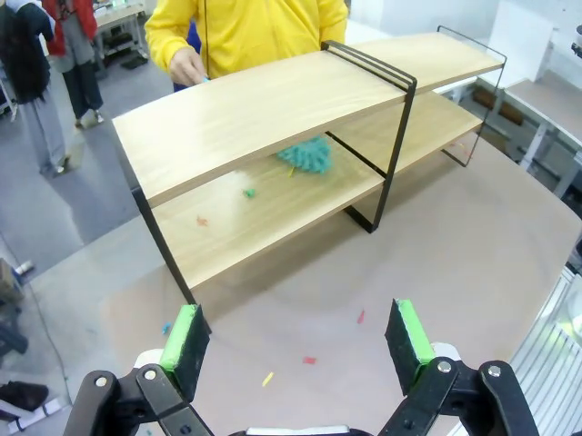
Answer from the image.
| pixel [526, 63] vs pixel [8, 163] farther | pixel [8, 163] |
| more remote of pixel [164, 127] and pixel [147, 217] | pixel [164, 127] |
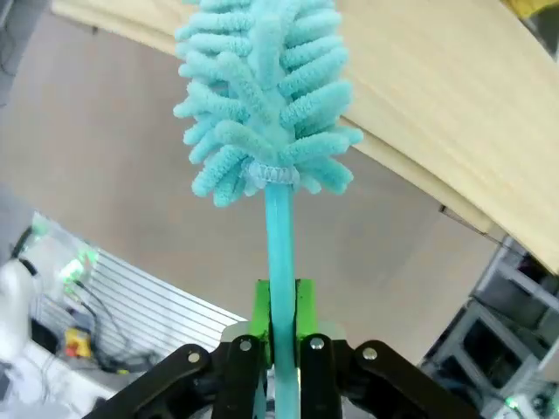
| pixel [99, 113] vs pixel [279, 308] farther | pixel [99, 113] |
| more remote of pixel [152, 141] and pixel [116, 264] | pixel [116, 264] |
